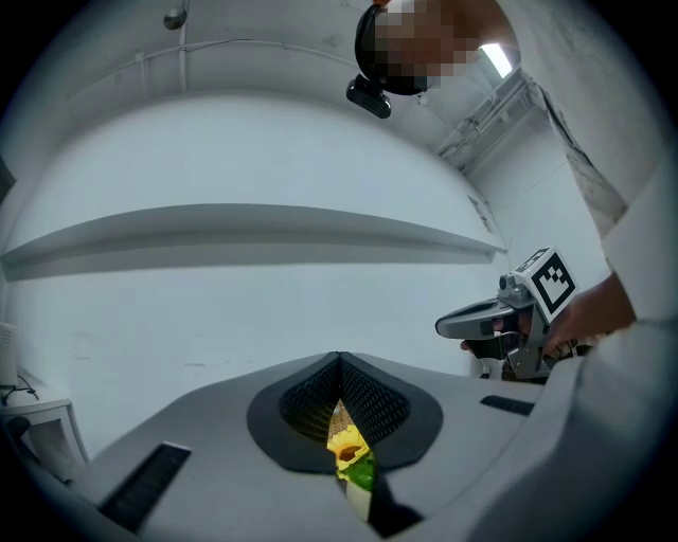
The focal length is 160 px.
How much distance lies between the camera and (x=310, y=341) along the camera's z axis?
548 millimetres

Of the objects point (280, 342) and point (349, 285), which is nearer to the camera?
point (280, 342)

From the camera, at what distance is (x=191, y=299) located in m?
0.435

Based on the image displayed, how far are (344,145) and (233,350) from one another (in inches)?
46.21

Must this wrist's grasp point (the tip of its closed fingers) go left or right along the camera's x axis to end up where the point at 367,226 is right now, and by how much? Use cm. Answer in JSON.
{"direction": "right", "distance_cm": 12.4}

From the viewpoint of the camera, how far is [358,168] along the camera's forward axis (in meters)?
0.772

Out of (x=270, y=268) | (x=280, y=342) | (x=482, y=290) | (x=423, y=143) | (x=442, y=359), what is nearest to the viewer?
(x=280, y=342)

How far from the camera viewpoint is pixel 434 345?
2.477 ft

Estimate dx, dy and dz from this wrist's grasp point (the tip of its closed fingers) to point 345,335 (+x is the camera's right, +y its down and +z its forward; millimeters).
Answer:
(19, 193, 494)

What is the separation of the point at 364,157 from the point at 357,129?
0.461m

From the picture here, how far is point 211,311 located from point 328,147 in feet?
3.163

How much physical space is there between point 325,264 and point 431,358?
73.8 cm

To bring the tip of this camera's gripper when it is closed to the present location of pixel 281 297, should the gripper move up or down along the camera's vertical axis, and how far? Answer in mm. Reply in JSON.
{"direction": "down", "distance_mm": 40}

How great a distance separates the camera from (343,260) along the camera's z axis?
716 millimetres

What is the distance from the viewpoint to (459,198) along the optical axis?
4.426 feet

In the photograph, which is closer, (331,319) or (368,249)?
(331,319)

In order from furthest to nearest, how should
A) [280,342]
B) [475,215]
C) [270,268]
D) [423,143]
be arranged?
1. [423,143]
2. [475,215]
3. [270,268]
4. [280,342]

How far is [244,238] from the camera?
57.8cm

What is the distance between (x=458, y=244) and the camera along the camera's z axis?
1.138 m

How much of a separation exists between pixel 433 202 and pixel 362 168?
0.586 m

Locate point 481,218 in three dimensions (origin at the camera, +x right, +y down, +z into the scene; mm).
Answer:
(1746, -666, 1522)

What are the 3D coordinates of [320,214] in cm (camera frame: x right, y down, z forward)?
(-7.2, -22.7, 59.6)

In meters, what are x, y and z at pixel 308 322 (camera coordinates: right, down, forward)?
(-0.112, 0.184, 0.569)

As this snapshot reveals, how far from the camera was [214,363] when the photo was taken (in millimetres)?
402

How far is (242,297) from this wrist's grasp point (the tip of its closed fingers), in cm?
53.1

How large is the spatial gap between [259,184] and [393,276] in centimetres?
72.8

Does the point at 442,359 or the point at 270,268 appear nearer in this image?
the point at 270,268
